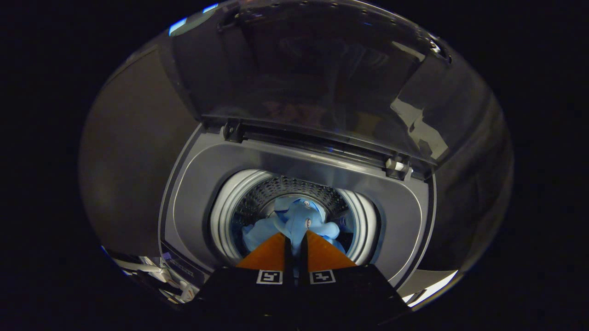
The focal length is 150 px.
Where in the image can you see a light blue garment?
[299, 216]

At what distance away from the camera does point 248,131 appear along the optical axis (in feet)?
0.690

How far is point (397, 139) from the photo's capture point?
0.160 metres

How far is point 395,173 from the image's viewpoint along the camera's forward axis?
0.600ft

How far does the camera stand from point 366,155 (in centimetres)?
20.1

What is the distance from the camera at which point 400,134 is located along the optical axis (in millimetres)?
152

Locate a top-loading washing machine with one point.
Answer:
(202, 184)

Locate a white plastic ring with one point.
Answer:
[225, 207]

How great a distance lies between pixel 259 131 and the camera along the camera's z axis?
8.28 inches

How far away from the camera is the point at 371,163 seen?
0.196m

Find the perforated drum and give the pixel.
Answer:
(294, 186)
